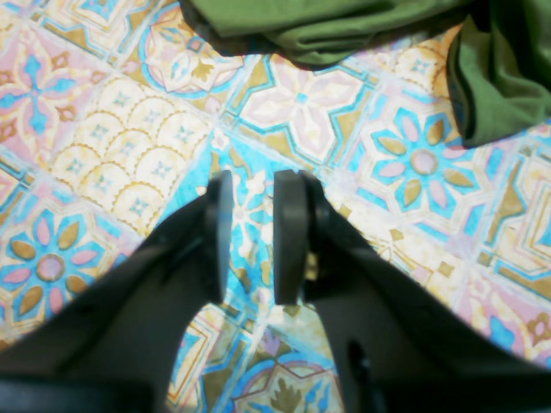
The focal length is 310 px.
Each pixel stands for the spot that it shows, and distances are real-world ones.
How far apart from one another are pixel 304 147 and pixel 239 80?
2.67 inches

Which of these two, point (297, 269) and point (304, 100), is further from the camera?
point (304, 100)

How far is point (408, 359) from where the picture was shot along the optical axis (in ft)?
0.185

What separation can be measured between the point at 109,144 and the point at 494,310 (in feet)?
0.861

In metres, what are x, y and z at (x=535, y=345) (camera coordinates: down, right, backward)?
(0.077, 0.144, -0.177)

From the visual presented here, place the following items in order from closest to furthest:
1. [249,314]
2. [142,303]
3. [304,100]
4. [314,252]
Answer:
1. [142,303]
2. [314,252]
3. [249,314]
4. [304,100]

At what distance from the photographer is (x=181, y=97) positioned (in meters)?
0.217

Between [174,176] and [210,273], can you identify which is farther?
[174,176]

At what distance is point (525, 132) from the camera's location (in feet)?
0.666

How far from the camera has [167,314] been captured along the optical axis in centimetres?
7.8

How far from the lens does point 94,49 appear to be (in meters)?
0.229

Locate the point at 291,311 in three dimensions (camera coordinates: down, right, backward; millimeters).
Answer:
(62, 9, -183)

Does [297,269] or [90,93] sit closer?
[297,269]

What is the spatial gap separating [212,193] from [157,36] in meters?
0.191

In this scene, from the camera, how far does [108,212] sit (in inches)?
7.90

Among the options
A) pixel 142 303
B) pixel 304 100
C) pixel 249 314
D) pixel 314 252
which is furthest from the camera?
pixel 304 100

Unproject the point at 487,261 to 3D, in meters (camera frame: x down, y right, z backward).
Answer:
(0.033, 0.124, -0.187)

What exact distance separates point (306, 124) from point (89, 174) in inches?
5.95

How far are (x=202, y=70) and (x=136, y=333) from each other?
20.1 centimetres

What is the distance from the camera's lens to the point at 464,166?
0.200m

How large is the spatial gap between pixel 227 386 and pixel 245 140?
150mm

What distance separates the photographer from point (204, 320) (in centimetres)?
18.4

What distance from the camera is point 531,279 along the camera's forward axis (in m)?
0.185
